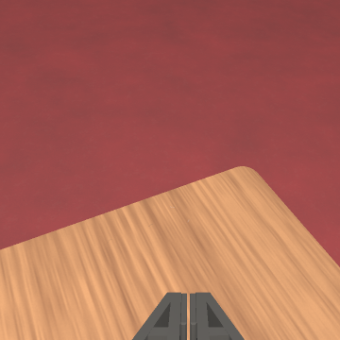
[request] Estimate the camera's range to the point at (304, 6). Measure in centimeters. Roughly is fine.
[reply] 46 centimeters.
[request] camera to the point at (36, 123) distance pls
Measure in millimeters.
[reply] 272 millimeters.
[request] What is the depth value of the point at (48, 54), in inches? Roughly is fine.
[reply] 13 inches.
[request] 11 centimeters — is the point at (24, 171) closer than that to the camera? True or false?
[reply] False.
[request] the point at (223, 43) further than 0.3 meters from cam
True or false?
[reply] True.
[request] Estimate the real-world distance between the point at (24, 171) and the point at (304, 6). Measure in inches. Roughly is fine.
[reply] 17 inches.
